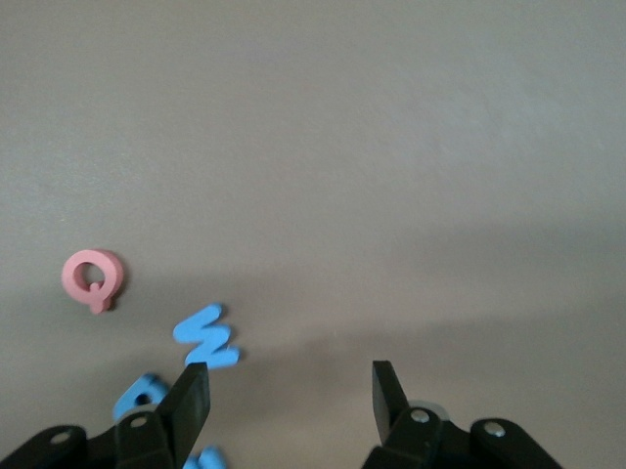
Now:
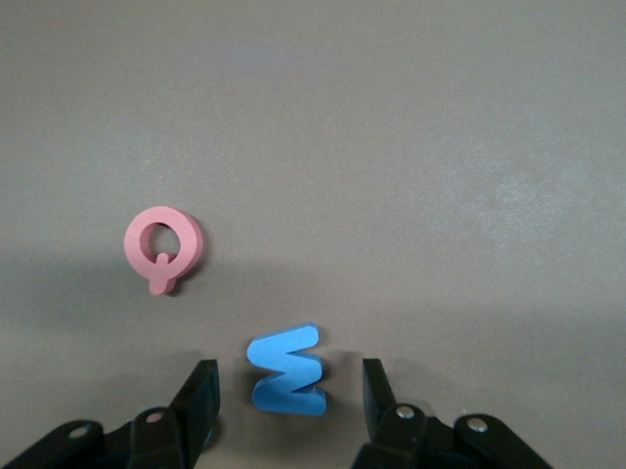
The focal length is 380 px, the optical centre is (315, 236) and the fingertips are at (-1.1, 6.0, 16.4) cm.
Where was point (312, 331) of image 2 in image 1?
[215, 308]
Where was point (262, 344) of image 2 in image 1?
[182, 326]
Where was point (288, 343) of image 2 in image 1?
[200, 321]
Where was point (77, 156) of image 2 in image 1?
[8, 229]
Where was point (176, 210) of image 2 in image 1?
[95, 250]
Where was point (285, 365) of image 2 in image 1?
[201, 337]
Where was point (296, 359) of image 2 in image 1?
[208, 330]
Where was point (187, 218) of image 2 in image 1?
[105, 254]
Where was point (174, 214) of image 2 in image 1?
[94, 254]
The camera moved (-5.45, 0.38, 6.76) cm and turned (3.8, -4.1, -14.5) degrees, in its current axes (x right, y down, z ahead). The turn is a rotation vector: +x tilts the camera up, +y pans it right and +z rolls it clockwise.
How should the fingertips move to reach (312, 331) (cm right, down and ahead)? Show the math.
Same point in image 1: (215, 308)
Lens distortion: small
Without the rotation = (215, 308) rotated by (-3.8, 4.1, 14.5) degrees = (224, 309)
Disparity in x = 224 - 312 = -88 px
Pixels from centre = 224 - 315 = -91 px
Depth = (focal length * move right - pixels from centre * move ahead) / disparity = (380 * (-5.45) - (-91) * 6.76) / (-88) = (-2071 - (-615.16)) / (-88) = -1455.84 / (-88) = 16.5 cm
Right of the camera = (x - centre x) * depth / focal length = (312 - 315) * 16.5 / 380 = -0.1 cm
Down from the camera = (y - centre y) * depth / focal length = (331 - 236) * 16.5 / 380 = 4.1 cm
Offset = (right, down, depth) - fingertips = (-0.1, 4.1, 16.5) - (-1.1, 6.0, 16.4) = (1.0, -1.9, 0.1) cm
Between the fingers? maybe
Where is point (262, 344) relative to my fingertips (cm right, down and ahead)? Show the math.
Same point in image 1: (182, 326)
Lens distortion: small
Without the rotation = (182, 326) rotated by (-3.8, 4.1, 14.5) degrees = (189, 318)
Disparity in x = 189 - 262 = -73 px
Pixels from centre = 189 - 315 = -126 px
Depth = (focal length * move right - pixels from centre * move ahead) / disparity = (380 * (-5.45) - (-126) * 6.76) / (-73) = (-2071 - (-851.76)) / (-73) = -1219.24 / (-73) = 16.7 cm
Right of the camera = (x - centre x) * depth / focal length = (262 - 315) * 16.7 / 380 = -2.3 cm
Down from the camera = (y - centre y) * depth / focal length = (344 - 236) * 16.7 / 380 = 4.7 cm
Offset = (right, down, depth) - fingertips = (-2.3, 4.7, 16.7) - (-1.1, 6.0, 16.4) = (-1.2, -1.3, 0.3) cm
Between the fingers? maybe
